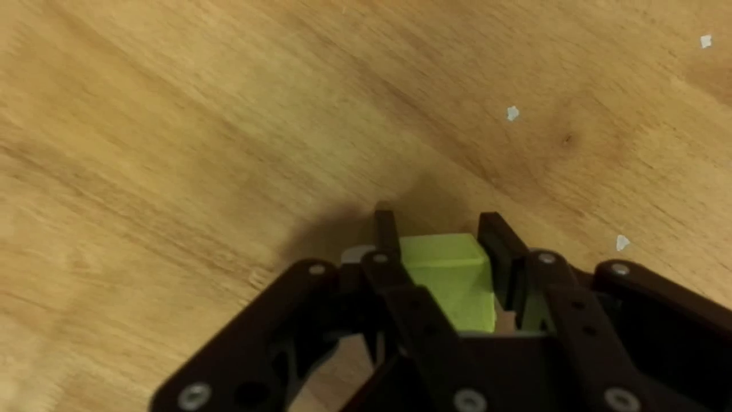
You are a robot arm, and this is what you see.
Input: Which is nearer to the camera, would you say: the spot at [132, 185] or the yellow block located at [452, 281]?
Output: The yellow block located at [452, 281].
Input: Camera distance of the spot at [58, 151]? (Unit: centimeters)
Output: Roughly 17.9 centimeters.
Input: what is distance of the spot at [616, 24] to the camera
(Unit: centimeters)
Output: Roughly 17.1 centimeters.
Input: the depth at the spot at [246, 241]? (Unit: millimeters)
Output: Roughly 184 millimeters.
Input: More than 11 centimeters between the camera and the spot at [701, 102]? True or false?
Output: True.
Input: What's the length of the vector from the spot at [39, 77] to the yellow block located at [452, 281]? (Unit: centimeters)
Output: Roughly 18.7 centimeters.
